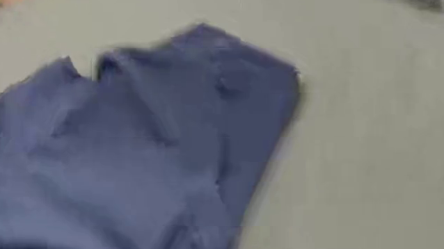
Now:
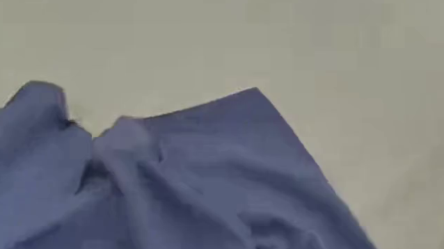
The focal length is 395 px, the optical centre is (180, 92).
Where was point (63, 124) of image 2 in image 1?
[72, 77]
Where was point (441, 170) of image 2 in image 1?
[344, 27]
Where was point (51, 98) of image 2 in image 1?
[61, 64]
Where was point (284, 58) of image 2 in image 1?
[224, 6]
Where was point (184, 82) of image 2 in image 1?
[155, 37]
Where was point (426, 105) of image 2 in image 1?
[330, 1]
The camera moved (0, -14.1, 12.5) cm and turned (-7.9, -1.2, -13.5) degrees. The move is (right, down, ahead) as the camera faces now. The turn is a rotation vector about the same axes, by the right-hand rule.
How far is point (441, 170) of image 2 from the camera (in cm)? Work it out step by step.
Same point in image 1: (344, 27)
Lens distortion: too large to triangulate
Depth by eye: about 26.3 cm
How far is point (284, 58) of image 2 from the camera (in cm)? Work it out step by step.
Same point in image 1: (224, 6)
Lens distortion: small
Without the rotation = (224, 6) rotated by (7.9, 1.2, 13.5) degrees = (260, -39)
Parallax in y = -39 - 58 = -97 px
Pixels from centre = -39 - 92 = -131 px
Depth = (focal length * move down - pixels from centre * move ahead) / parallax = (395 * (-14.1) - (-131) * 12.5) / (-97) = (-5569.5 - (-1637.5)) / (-97) = -3932 / (-97) = 40.5 cm
